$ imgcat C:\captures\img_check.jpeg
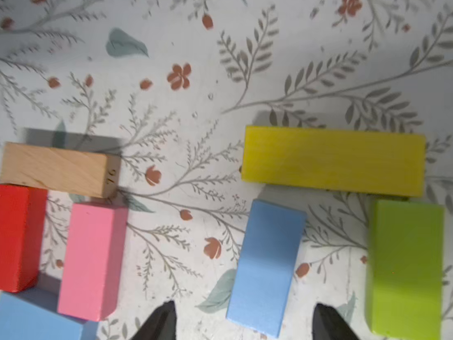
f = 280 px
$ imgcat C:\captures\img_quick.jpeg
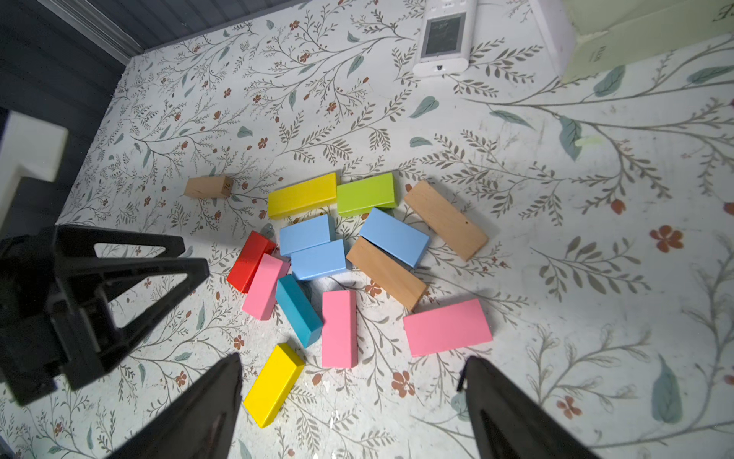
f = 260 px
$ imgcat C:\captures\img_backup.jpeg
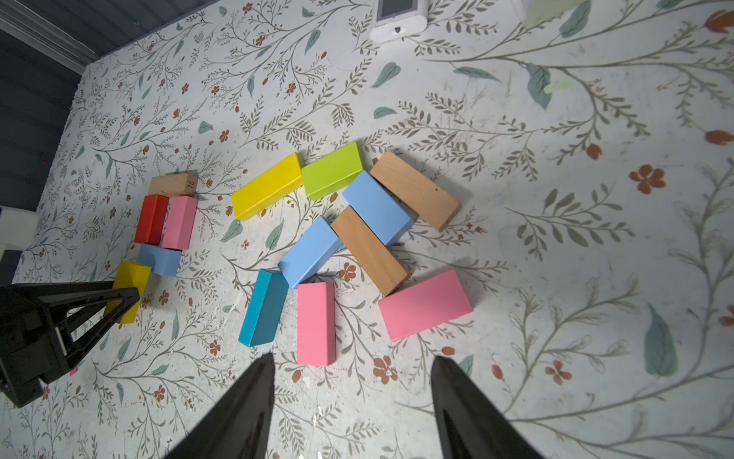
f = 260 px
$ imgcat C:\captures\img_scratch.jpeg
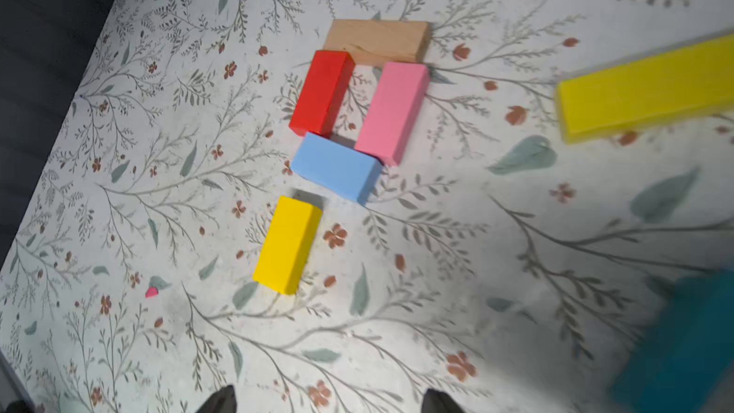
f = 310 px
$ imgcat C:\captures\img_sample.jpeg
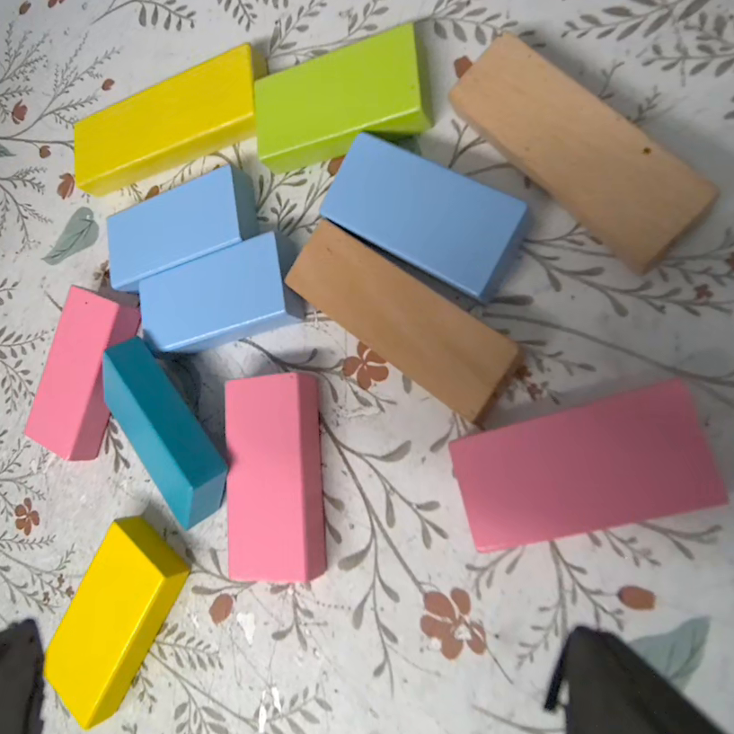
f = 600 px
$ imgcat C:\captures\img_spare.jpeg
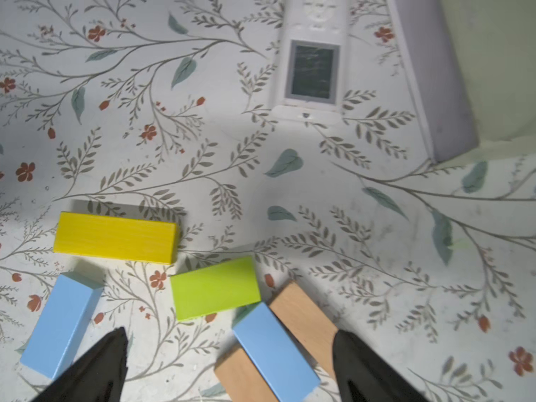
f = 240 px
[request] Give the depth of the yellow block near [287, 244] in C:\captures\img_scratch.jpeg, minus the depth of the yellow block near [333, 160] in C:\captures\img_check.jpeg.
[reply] 7.7 cm
